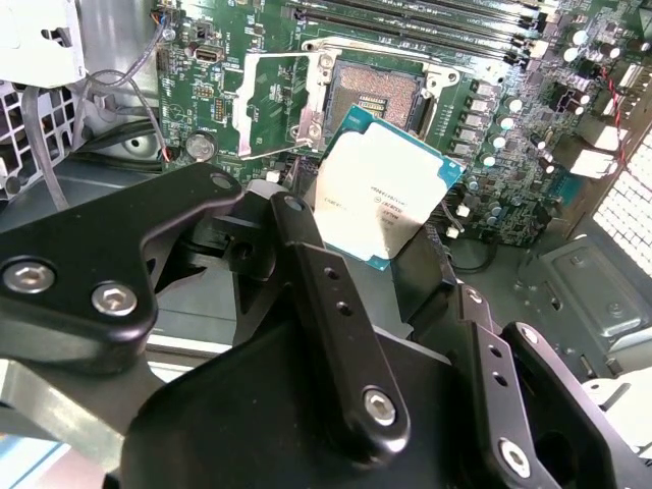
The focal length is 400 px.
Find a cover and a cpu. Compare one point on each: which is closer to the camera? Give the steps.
Cover: pixel (266, 98), depth ≈ 27.2 cm
Cpu: pixel (381, 193), depth ≈ 14.5 cm
Comparison: 14.5 < 27.2
Answer: cpu
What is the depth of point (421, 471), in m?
0.064
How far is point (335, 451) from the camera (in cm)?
6.1
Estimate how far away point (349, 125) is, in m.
0.141
